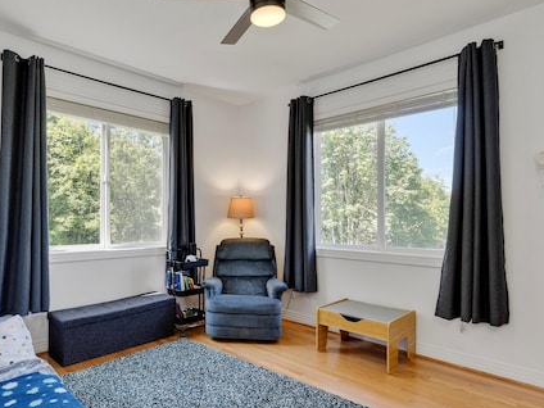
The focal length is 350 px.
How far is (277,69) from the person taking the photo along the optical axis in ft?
11.7

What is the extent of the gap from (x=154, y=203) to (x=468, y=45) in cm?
313

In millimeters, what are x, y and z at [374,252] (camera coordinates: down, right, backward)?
(472, 942, -3542)

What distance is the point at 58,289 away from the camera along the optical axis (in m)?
2.80

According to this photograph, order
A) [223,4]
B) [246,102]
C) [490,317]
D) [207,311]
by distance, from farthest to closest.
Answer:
1. [246,102]
2. [207,311]
3. [490,317]
4. [223,4]

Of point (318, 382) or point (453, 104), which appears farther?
point (453, 104)

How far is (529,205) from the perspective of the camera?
2.85 m

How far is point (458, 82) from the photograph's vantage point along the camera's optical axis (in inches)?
121

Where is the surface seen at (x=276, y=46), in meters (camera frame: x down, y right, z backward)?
(-1.34, 0.01, -3.08)

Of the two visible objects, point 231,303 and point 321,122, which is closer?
point 231,303

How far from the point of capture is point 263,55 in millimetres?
3232

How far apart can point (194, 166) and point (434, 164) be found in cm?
242

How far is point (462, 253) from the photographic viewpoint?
294 cm

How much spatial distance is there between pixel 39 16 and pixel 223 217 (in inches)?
110

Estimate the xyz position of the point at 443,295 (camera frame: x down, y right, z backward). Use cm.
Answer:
(74, 132, -299)

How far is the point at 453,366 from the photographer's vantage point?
3.03 meters

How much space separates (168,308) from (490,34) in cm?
356

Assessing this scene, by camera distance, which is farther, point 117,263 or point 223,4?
point 117,263

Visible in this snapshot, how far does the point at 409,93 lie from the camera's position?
3368mm

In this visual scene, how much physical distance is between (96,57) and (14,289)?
7.13 feet

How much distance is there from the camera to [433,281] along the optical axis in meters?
3.18

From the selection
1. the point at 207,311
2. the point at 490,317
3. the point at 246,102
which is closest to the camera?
the point at 490,317

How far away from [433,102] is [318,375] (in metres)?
2.47
